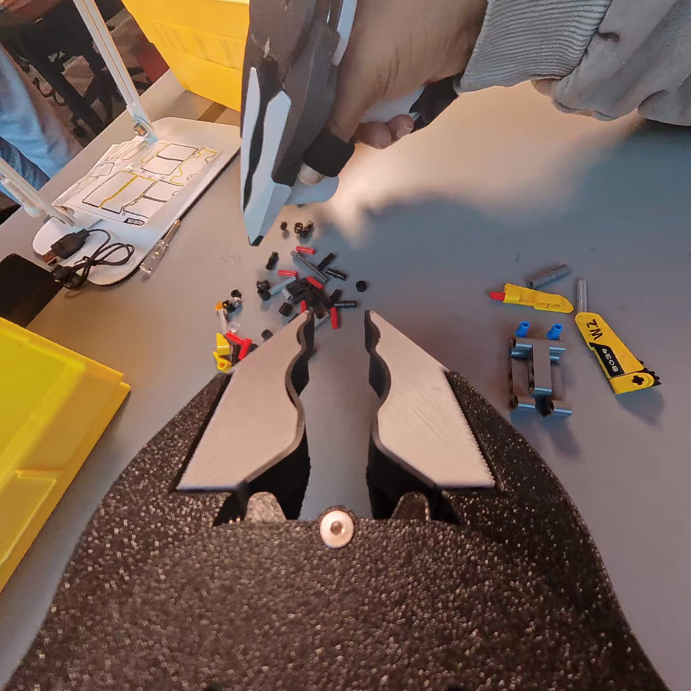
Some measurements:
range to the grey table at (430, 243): 0.217m
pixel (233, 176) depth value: 0.298m
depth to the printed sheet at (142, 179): 0.301m
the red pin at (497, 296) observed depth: 0.184m
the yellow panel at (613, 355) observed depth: 0.152m
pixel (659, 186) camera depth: 0.198m
